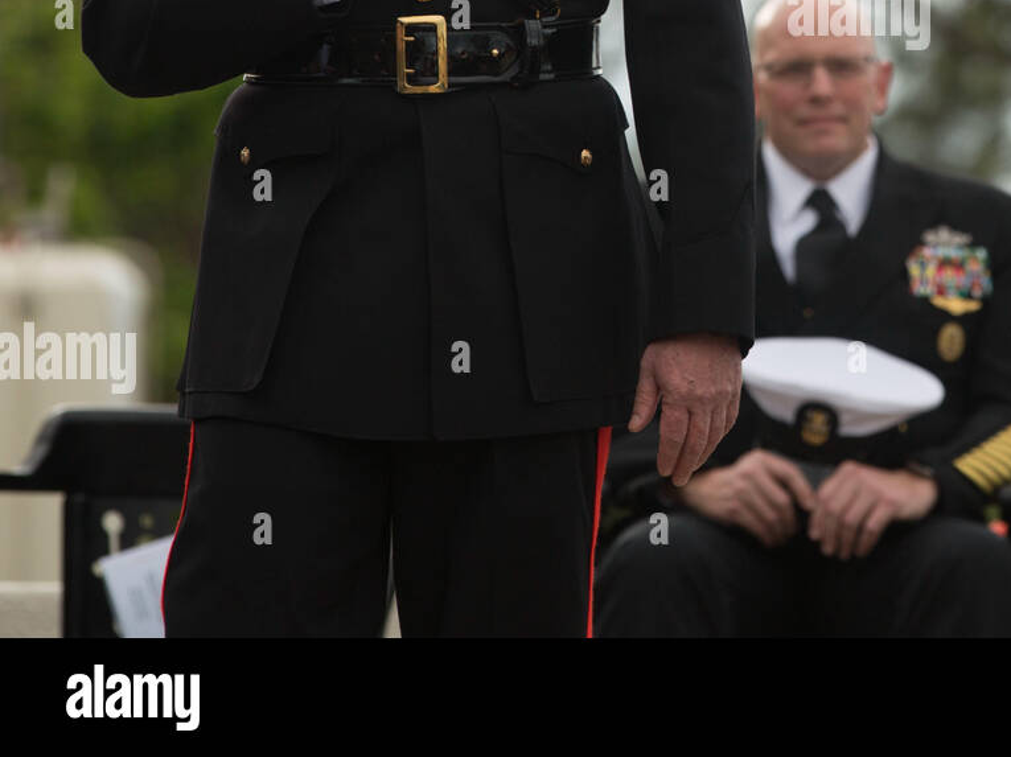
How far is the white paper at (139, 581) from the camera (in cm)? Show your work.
Edge pixels: (149, 541), (149, 638)
Physical size: about 16.4 cm
Apparent size = 638 - 541 = 97 px
Focal length: about 4790 px
Depth = focal length * physical size / apparent size = 4790 * 16.4 / 97 = 809.9 cm
